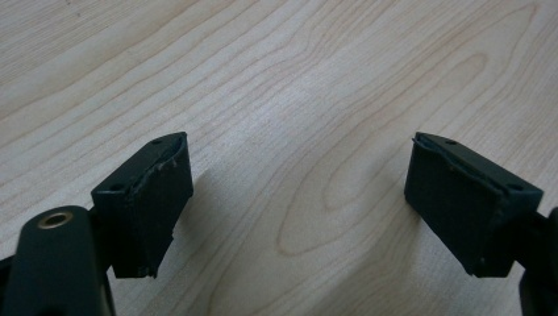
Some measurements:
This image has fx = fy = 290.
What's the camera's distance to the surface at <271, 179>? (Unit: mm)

approximately 103 millimetres

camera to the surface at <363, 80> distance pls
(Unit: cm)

approximately 12.2 centimetres

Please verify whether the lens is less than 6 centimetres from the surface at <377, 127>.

no

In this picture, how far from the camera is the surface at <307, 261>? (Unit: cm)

approximately 9.2 centimetres

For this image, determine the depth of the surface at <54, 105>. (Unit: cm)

approximately 11.6 centimetres

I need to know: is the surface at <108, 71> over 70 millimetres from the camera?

yes

